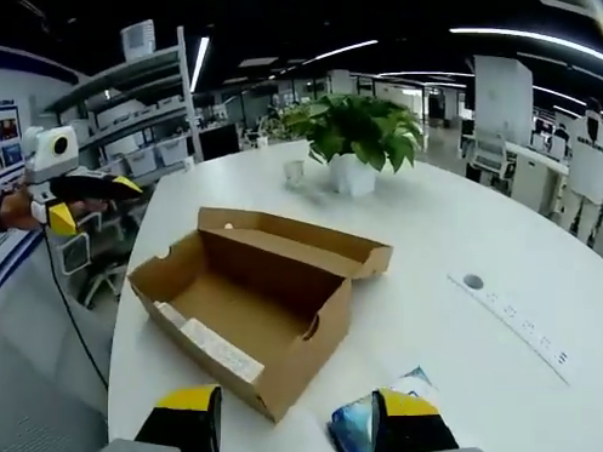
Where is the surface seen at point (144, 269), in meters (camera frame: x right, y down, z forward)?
(-0.247, 0.059, 0.347)

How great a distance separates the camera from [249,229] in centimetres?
53.5

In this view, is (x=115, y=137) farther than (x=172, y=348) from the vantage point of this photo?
Yes

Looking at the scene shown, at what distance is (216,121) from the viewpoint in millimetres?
5975

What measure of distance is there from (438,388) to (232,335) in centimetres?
27.2

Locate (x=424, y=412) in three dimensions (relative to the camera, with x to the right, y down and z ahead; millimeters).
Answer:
(47, 67, 68)

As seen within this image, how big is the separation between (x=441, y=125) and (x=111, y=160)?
654.1 centimetres

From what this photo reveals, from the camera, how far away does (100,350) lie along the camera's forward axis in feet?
0.930

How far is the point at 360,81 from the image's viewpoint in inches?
236.90

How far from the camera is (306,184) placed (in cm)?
85.7

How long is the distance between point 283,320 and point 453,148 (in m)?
5.740

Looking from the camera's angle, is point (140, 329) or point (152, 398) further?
point (140, 329)

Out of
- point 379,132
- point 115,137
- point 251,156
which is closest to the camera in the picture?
point 379,132

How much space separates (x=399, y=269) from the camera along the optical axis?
41.2cm

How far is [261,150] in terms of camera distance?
65.10 inches

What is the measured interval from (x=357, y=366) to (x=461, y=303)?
0.199m

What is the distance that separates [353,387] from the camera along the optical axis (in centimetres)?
23.4

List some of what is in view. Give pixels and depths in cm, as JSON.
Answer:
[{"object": "open shoe box", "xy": [260, 293], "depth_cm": 38.6}]
